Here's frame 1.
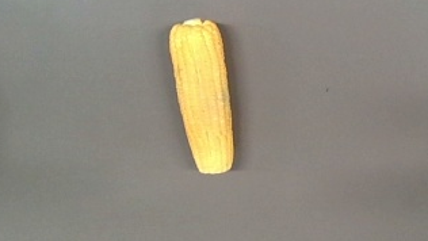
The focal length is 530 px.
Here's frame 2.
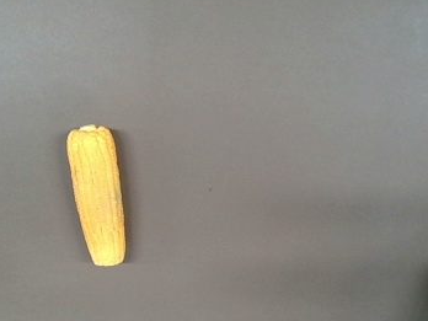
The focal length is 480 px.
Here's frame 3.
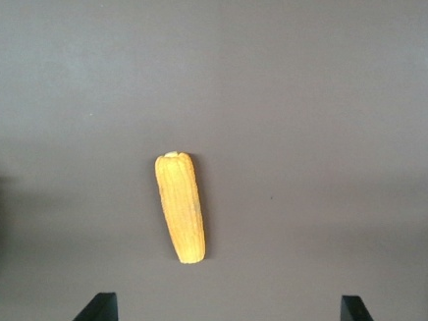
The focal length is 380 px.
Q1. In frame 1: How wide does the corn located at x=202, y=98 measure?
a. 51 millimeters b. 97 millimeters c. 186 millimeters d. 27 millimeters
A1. a. 51 millimeters

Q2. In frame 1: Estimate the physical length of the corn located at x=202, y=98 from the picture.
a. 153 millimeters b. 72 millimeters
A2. a. 153 millimeters

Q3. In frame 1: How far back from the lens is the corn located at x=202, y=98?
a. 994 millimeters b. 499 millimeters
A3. b. 499 millimeters

